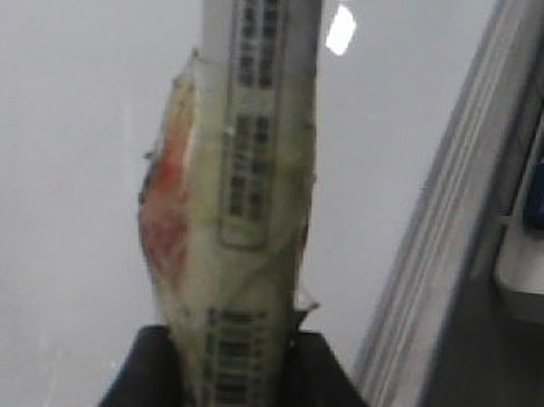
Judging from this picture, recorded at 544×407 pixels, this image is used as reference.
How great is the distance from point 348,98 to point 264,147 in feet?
0.49

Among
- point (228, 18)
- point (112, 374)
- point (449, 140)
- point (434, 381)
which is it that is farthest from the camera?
point (449, 140)

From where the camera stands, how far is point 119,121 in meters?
0.20

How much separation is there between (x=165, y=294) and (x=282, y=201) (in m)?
0.02

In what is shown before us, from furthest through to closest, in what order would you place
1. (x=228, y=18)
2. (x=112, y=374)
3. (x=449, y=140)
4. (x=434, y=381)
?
(x=449, y=140) > (x=434, y=381) > (x=112, y=374) > (x=228, y=18)

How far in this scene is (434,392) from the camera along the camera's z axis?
8.17 inches

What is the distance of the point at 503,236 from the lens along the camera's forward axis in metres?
0.40

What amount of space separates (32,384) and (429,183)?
0.12m

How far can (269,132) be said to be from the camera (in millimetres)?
88

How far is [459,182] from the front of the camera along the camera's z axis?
0.23 metres

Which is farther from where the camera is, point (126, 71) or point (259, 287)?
point (126, 71)

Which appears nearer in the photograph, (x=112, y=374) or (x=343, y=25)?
(x=112, y=374)

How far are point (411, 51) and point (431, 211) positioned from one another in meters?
0.06

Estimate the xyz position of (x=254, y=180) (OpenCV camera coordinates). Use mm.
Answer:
(-2, -3, 90)

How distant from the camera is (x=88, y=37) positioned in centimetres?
21.1

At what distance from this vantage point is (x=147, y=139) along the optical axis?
204 mm

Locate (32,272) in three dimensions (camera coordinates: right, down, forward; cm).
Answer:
(-5.4, 1.5, 18.1)

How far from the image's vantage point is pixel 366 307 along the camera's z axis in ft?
0.68

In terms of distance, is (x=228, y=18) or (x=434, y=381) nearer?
(x=228, y=18)

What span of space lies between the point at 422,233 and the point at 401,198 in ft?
0.04

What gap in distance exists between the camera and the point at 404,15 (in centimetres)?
25.7

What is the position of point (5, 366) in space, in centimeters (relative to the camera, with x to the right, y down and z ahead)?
(-5.6, 3.4, 17.2)
